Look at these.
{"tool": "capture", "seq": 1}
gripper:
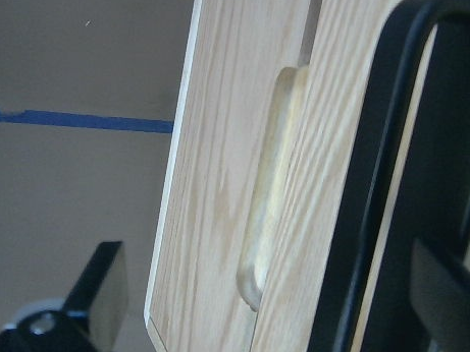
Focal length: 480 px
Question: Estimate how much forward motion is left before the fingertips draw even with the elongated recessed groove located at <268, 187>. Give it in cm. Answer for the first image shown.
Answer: Around 8.8 cm to go.

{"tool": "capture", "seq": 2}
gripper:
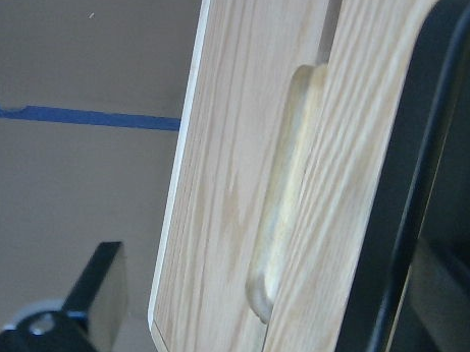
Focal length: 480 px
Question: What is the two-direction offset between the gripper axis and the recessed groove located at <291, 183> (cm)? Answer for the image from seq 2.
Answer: I'd say 1.4 cm right and 0.4 cm up.

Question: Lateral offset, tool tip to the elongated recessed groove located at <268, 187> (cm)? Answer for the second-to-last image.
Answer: Around 0.4 cm right.

